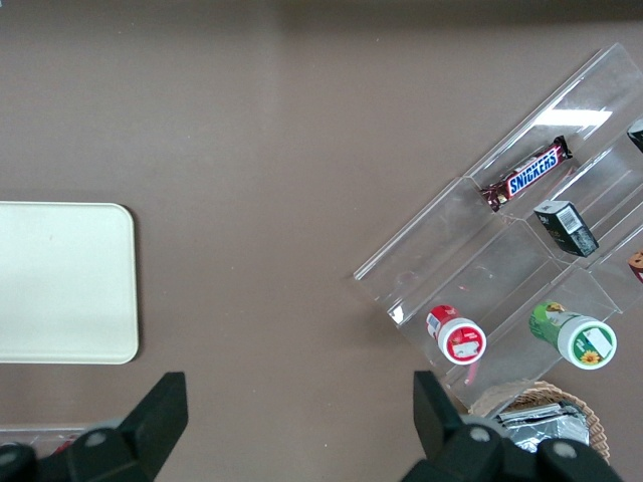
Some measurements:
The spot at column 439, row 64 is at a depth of 0.586 m.
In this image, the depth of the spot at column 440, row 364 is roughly 0.630 m.
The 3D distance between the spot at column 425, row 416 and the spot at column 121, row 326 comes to 0.625 m.
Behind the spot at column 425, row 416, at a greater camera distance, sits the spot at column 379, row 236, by 0.492 m.
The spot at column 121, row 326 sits 0.630 m from the camera.
